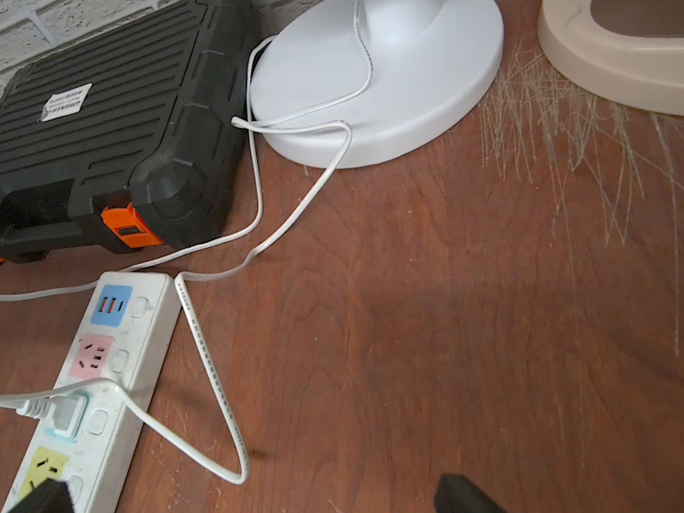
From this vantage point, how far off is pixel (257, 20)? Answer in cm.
Its depth is about 41.9 cm.
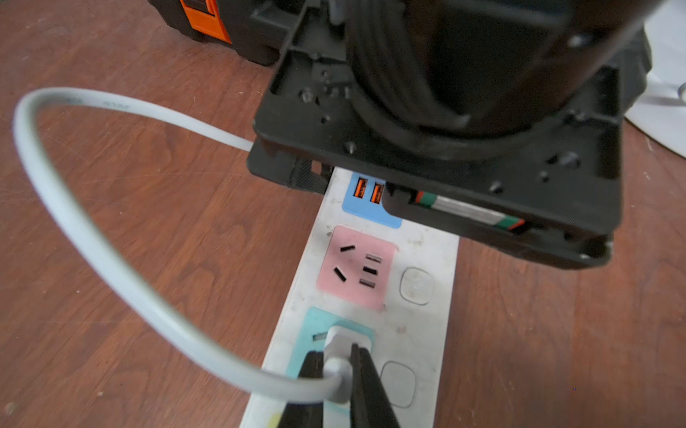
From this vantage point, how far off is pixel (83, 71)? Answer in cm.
Its depth is about 23.5 cm.
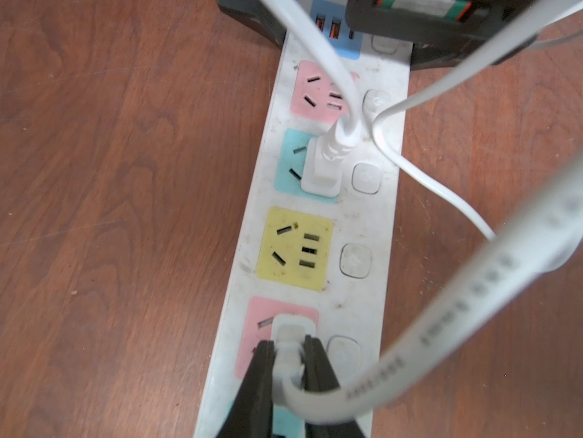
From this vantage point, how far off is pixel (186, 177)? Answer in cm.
Its depth is about 15.4 cm.
